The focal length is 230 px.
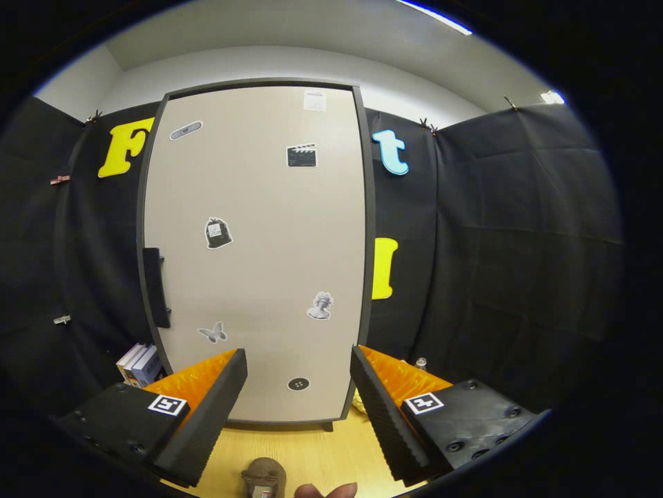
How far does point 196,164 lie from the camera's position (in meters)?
0.269

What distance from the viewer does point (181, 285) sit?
278 mm

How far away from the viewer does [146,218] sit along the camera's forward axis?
257 millimetres

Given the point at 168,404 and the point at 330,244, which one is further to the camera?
the point at 330,244

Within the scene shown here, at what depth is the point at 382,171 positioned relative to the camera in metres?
0.860

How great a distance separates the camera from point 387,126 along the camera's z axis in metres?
0.847

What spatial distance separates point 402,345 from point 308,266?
893 mm

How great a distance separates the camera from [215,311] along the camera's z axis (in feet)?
0.960

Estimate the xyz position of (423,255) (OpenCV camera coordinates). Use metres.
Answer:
(0.405, 0.029, 0.935)

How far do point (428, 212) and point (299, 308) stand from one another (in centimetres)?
82.5

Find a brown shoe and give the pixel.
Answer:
(264, 476)

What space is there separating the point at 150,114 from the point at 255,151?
821 millimetres

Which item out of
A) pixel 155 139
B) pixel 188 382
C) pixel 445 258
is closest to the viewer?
pixel 188 382

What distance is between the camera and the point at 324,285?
0.324 meters

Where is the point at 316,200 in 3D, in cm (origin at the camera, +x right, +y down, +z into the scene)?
(-1.9, -7.7, 31.1)

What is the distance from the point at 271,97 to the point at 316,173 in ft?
0.583

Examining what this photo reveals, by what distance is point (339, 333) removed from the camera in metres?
0.336

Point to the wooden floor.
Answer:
(328, 443)
